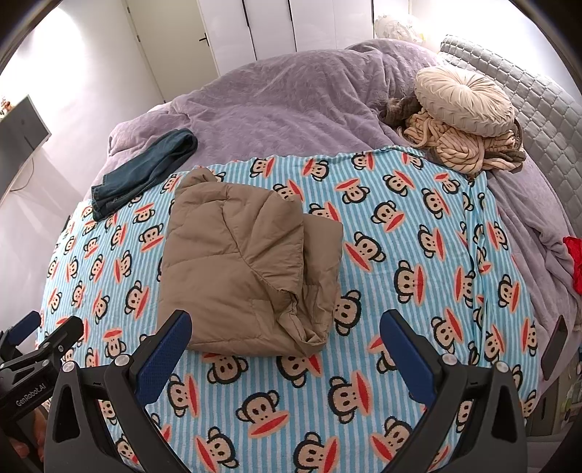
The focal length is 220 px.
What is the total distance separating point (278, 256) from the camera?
31.0 cm

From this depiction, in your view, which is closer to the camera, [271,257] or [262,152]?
[271,257]

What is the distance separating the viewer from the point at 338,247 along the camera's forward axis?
0.347 meters

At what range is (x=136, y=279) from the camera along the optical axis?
17.03 inches

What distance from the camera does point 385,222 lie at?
17.62 inches

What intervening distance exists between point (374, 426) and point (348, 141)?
714mm

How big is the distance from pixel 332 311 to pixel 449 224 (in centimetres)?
36.0

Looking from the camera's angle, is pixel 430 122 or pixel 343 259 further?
pixel 430 122

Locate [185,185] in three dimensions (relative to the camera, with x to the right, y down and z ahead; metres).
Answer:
(-0.209, -0.131, 0.424)

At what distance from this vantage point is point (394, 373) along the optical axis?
0.287m

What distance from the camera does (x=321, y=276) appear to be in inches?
12.40

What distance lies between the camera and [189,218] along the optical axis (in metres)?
0.356

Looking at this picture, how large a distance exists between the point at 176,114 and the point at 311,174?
2.519 ft

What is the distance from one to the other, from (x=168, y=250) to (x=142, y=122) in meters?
0.853

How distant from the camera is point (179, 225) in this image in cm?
35.6

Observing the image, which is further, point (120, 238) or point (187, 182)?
point (120, 238)

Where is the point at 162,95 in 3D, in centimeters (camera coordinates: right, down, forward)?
(-159.9, -199.0, 208.5)

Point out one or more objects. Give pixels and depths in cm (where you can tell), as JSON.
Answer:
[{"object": "round cream cushion", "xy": [466, 102]}, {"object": "dark phone", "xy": [553, 346]}, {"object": "tan padded jacket", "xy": [247, 269], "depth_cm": 30.0}, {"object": "blue striped monkey-print blanket", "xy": [418, 255], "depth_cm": 38.9}, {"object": "red cloth", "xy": [578, 262]}]
